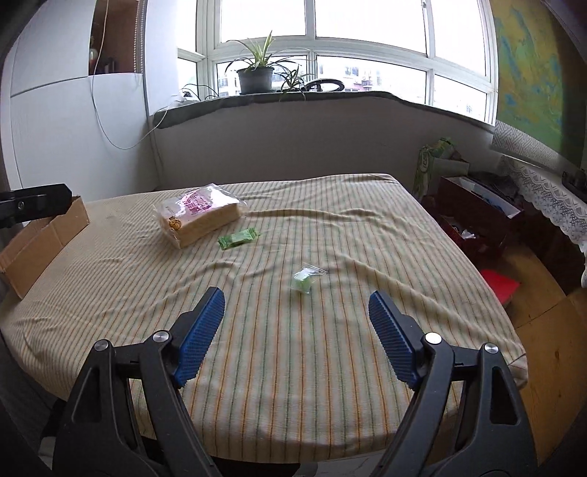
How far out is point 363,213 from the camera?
1.043 ft

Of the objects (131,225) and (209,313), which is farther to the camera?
(131,225)

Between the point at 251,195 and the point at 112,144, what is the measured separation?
2.003 ft

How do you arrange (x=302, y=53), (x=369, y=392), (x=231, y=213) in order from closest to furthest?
(x=369, y=392) → (x=231, y=213) → (x=302, y=53)

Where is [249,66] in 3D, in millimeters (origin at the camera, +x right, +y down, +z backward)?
(-171, -624, -677)

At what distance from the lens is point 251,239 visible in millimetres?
273

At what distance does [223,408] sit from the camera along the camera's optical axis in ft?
0.362

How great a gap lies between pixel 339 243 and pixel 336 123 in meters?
0.622

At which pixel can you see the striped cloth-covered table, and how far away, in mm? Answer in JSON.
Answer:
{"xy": [294, 367], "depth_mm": 139}

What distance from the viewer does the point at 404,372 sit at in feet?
0.204

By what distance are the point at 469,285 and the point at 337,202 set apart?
9.08 inches

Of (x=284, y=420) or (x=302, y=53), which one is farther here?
(x=302, y=53)

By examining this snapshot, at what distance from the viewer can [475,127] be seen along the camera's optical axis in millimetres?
671

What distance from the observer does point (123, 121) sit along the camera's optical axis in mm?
568

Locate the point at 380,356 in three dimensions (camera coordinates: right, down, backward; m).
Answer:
(0.064, 0.092, -0.141)

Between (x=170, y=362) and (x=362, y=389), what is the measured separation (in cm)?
12.4

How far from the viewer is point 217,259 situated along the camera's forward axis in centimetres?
24.5

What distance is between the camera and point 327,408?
11.2 centimetres
